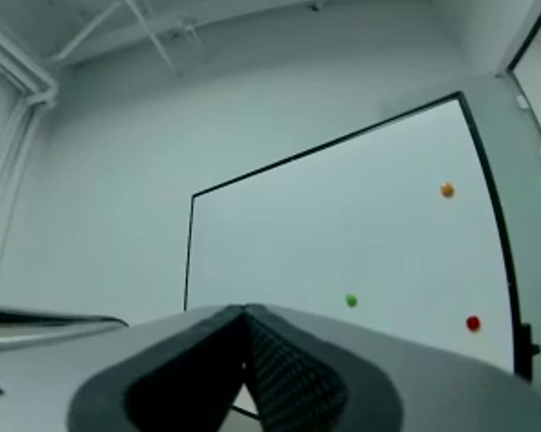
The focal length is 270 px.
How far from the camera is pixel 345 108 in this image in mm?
1726

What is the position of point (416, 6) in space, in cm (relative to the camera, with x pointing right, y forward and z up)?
(136.0, 187.8, 179.7)

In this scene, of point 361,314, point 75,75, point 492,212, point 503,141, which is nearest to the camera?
point 492,212

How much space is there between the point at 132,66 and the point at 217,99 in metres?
1.118

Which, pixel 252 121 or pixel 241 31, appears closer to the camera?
pixel 252 121

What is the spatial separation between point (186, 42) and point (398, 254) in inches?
98.06

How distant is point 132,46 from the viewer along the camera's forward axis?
7.491 feet

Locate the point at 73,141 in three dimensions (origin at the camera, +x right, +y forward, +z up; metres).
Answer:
(-1.767, 2.056, 0.614)

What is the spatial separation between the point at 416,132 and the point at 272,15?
7.035ft

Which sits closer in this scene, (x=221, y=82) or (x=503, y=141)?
(x=503, y=141)

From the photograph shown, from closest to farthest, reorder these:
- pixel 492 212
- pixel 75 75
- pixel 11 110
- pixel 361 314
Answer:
1. pixel 492 212
2. pixel 361 314
3. pixel 11 110
4. pixel 75 75

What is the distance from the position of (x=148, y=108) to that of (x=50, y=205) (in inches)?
46.53

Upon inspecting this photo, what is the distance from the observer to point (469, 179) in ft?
1.913

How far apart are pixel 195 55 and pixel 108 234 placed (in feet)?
5.410

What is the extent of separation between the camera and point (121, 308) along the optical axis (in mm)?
1607

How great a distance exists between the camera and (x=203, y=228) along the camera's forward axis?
1.240 metres

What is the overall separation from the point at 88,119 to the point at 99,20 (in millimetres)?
896

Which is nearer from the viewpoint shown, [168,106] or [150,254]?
[150,254]

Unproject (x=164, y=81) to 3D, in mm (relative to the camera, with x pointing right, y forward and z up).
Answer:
(-904, 2054, 1134)

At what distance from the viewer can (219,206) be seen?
1.188m

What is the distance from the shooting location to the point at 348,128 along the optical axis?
1690 millimetres

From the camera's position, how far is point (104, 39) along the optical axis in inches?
76.51

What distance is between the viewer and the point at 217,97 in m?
1.914
